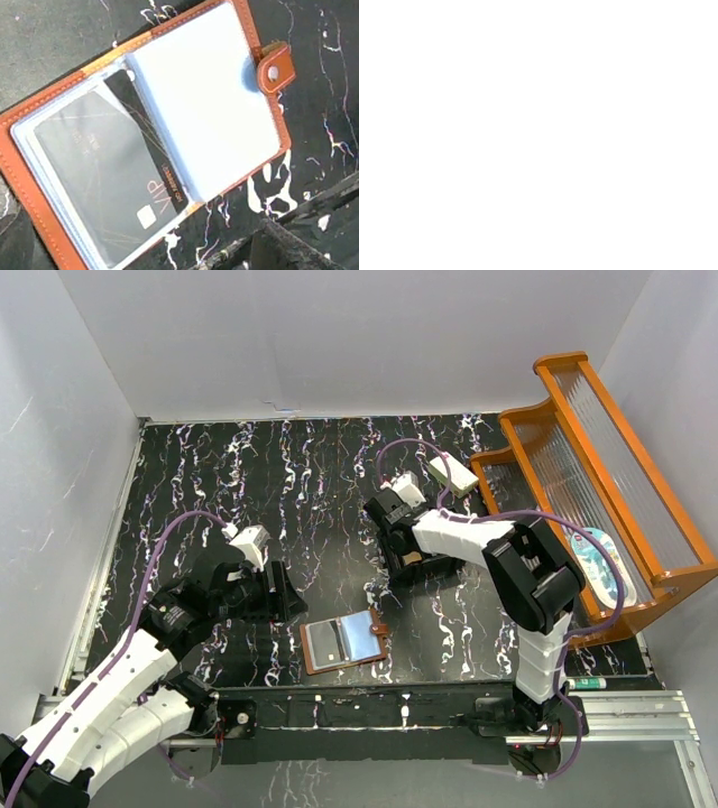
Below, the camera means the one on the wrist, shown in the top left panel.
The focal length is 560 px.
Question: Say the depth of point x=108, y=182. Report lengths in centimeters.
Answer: 27.5

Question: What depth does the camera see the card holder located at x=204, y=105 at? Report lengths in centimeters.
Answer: 30.0

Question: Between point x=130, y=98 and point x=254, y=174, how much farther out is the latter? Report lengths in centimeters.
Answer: 7.3

